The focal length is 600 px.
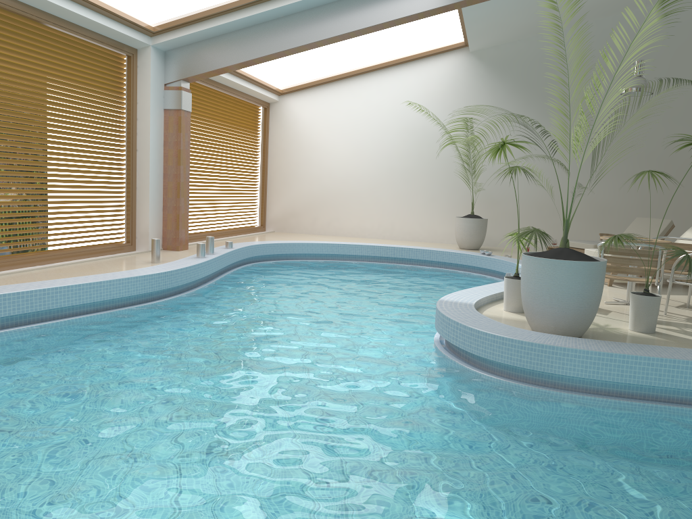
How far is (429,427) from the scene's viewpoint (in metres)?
3.52

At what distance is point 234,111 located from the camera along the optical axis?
12848 mm

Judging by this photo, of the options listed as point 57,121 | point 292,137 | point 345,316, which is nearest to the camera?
point 345,316

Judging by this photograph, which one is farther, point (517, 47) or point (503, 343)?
point (517, 47)

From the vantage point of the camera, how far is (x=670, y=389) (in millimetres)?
4172

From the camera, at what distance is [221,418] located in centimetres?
350

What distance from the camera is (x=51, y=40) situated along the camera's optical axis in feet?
24.7

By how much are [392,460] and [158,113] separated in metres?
7.56

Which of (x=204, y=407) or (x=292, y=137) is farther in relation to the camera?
(x=292, y=137)

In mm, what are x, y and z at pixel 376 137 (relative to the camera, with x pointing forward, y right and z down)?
(13503, 693, -2748)

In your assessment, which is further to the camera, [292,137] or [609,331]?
[292,137]

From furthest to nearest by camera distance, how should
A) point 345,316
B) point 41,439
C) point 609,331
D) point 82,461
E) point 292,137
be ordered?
point 292,137, point 345,316, point 609,331, point 41,439, point 82,461

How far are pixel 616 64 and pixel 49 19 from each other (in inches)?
409

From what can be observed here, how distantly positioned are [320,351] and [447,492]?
2.38 metres

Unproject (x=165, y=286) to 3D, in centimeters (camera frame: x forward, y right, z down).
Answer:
(683, -206, 30)

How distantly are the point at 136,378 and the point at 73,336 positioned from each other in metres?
1.34

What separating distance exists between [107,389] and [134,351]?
0.90 meters

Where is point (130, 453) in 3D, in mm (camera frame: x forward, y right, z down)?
(3002, -1078, 970)

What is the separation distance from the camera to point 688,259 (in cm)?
486

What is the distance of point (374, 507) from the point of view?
2.60m

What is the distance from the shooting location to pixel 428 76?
1309cm

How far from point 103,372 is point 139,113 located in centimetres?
578

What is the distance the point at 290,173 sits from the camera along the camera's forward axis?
1408 cm
